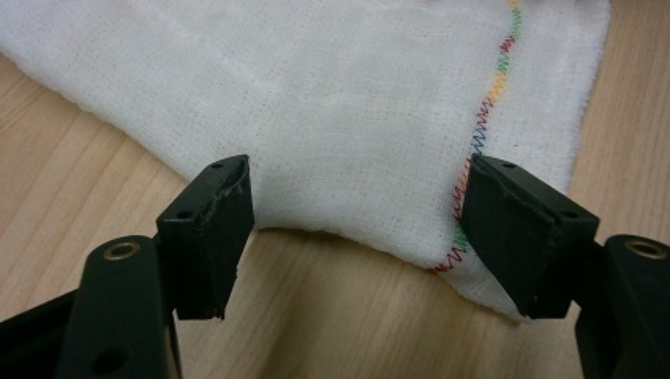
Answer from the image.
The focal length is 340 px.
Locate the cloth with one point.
(340, 101)
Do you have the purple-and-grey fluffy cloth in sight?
Nope.
